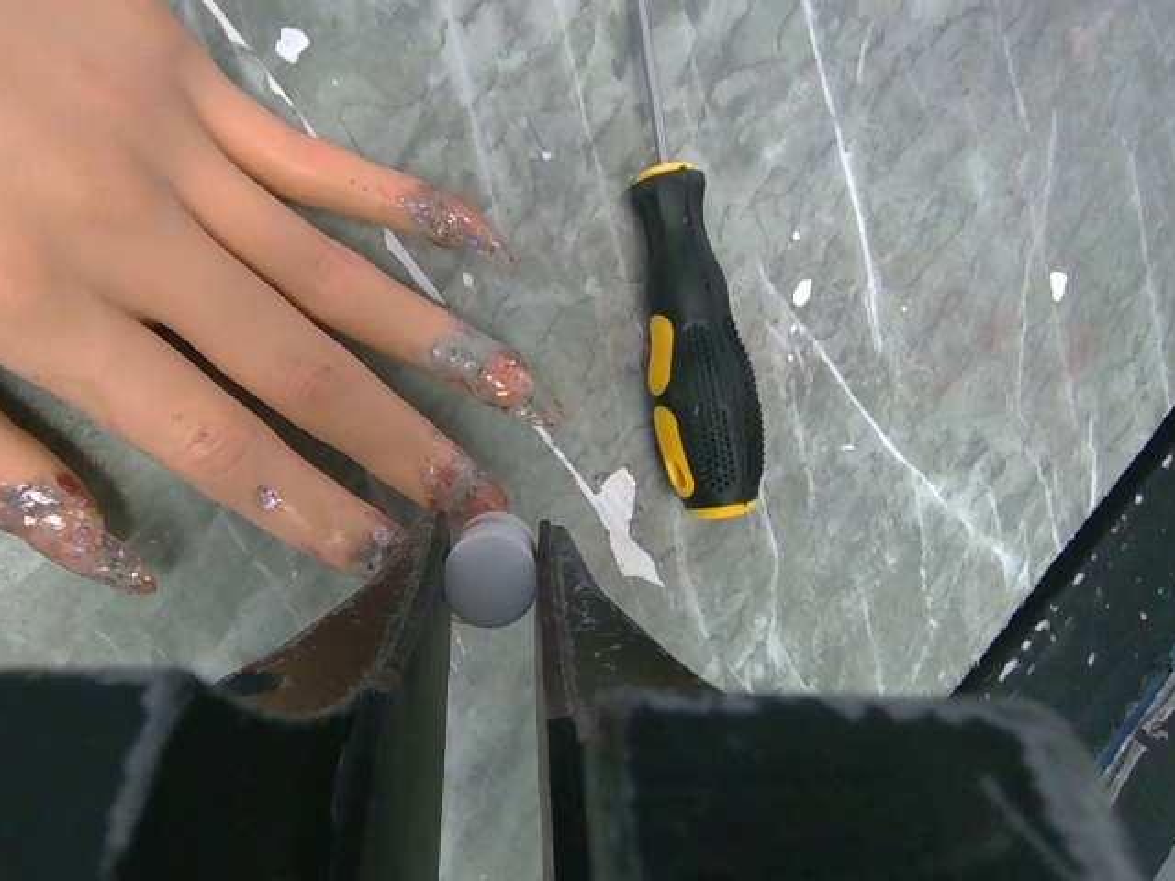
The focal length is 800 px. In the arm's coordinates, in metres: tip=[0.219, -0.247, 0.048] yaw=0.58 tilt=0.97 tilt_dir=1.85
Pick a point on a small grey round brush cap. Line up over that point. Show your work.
Small grey round brush cap: at (491, 571)
Spot straight below the gripper: (446, 523)
Gap right in the image: about -0.010 m (measured parallel to the ground, though from here the point appears right of the landing spot)
Gap up in the image: about -0.003 m
Image right, in the arm's axes = (cos(yaw), sin(yaw)) = (cos(0.58), sin(0.58)) = (0.836, 0.548)
Image up, in the arm's axes = (-sin(yaw), cos(yaw)) = (-0.548, 0.836)
Move = gap right * image right + gap up * image up = -0.010 * (0.836, 0.548) + (-0.003) * (-0.548, 0.836) = (-0.007, -0.008) m
New position = tip + move = (0.219, -0.247) + (-0.007, -0.008) = (0.212, -0.255) m
Length of the move = sqrt((-0.007)^2 + (-0.008)^2) = 0.011 m
Lined up before moving (within 0.02 m)? 0.011 < 0.02, so yes
